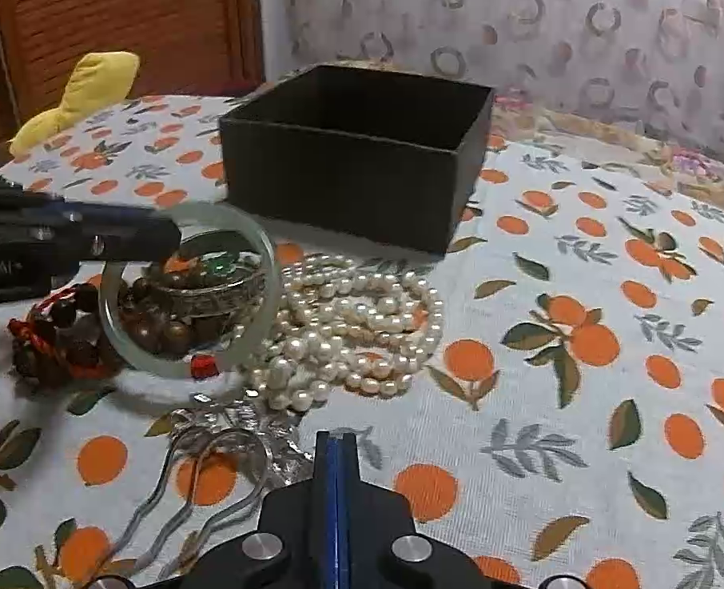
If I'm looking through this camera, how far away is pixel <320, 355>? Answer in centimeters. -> About 17.5 cm from the camera.
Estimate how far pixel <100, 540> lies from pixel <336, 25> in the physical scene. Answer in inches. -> Roughly 92.0 in in a straight line.
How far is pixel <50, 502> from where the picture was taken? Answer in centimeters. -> Roughly 13.5 cm from the viewpoint.
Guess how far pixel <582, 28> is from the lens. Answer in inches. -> The depth is 64.8 in.
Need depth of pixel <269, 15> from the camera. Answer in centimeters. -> Depth: 205.4 cm.
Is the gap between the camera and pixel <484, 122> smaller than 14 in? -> yes
